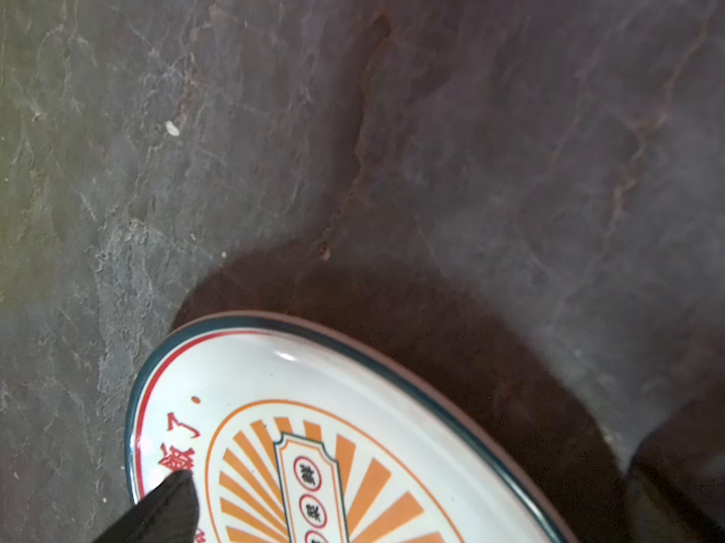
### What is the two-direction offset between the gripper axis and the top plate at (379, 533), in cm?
left 0.7 and down 3.1

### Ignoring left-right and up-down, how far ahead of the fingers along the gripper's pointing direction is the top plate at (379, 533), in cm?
1.3

